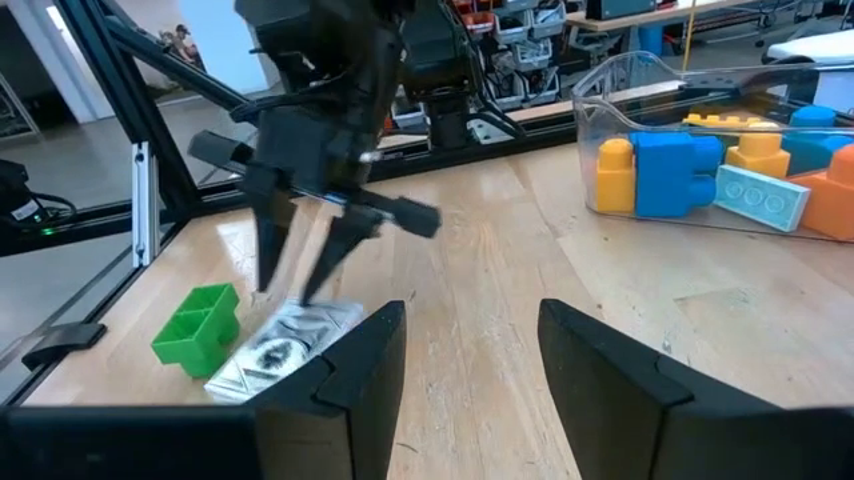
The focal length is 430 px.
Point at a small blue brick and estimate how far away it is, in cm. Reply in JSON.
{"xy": [766, 199], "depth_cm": 31.4}
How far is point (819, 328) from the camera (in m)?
0.24
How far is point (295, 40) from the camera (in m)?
0.24
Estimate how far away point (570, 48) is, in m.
3.35
